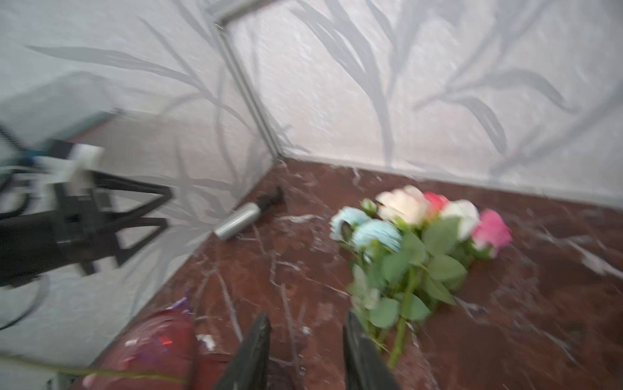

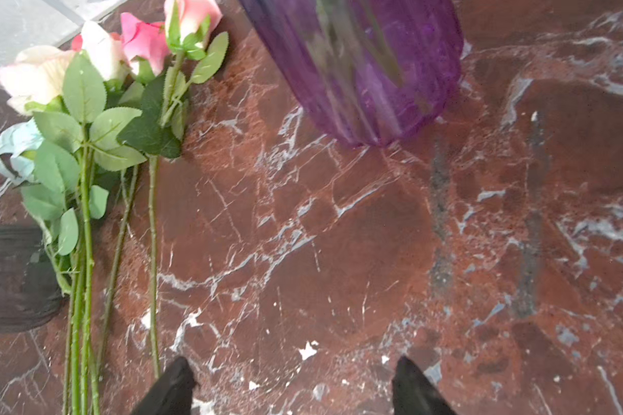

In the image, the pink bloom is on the left.
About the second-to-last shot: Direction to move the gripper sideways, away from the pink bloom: left.
